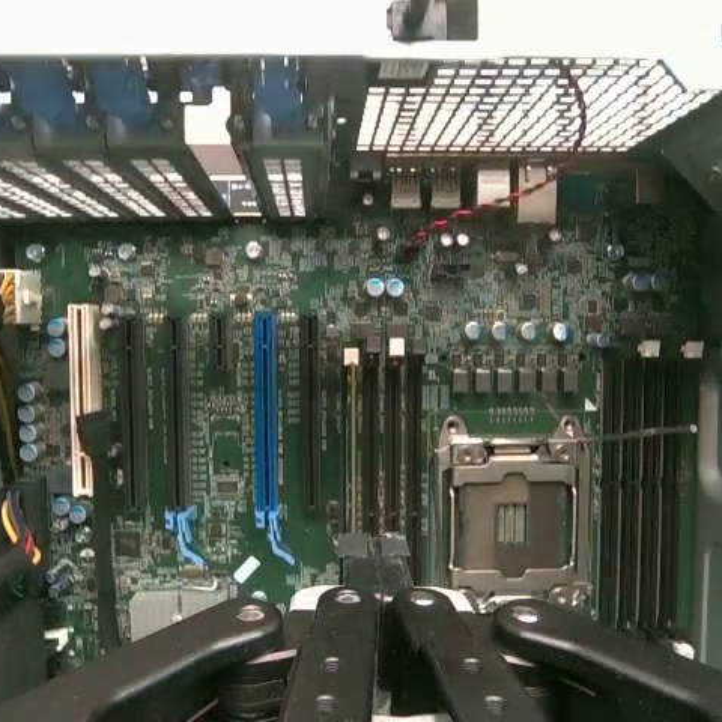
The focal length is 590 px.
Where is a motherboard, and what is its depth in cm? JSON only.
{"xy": [303, 384], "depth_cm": 27.5}
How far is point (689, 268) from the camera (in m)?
0.283
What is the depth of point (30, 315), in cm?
26.5
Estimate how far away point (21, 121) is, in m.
0.163
